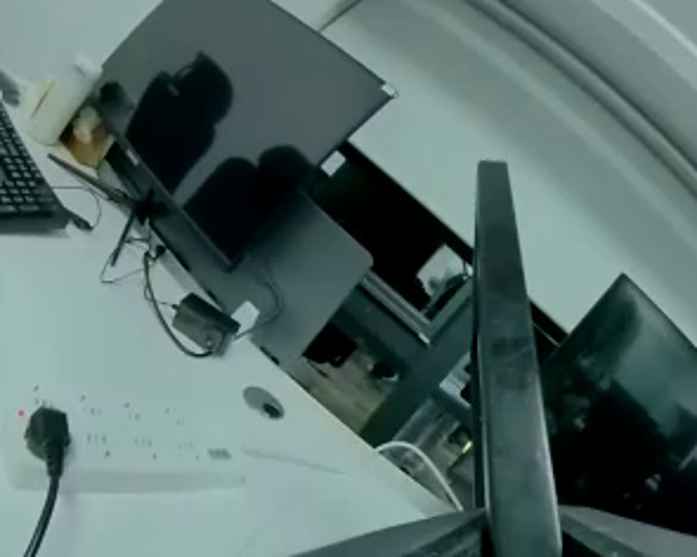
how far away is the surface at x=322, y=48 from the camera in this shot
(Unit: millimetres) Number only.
564
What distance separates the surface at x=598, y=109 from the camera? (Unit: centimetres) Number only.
75.6
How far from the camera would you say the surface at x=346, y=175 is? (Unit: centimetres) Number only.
102.2
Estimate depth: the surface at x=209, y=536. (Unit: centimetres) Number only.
27.7
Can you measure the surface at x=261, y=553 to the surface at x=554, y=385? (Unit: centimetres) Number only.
36.7
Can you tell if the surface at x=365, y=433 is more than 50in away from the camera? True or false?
False.
